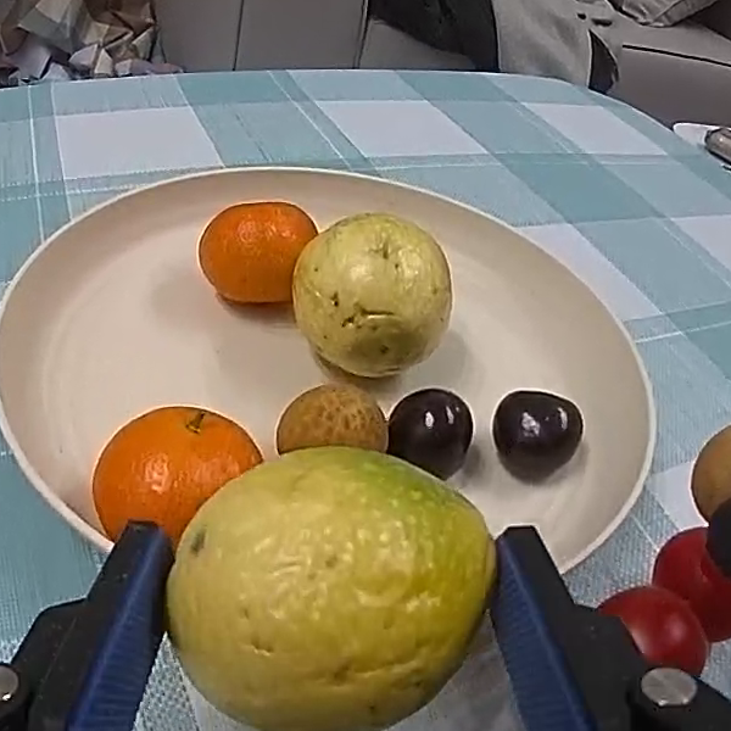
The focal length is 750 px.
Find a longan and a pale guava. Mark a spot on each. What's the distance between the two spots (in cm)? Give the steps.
Longan: at (333, 419), depth ≈ 18.4 cm
Pale guava: at (372, 297), depth ≈ 20.5 cm
Difference across the image ≈ 3.3 cm
Depth difference = 20.5 - 18.4 = 2.1 cm
Total distance = √(difference across the image² + depth difference²) = √(3.3² + 2.1²) = 3.9 cm
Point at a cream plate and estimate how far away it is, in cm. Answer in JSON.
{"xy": [107, 313], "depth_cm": 24.0}
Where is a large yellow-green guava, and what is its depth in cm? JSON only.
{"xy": [333, 593], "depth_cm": 9.6}
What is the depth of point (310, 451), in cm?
11.6
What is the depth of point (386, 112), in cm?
42.6
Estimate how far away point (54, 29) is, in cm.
128.3
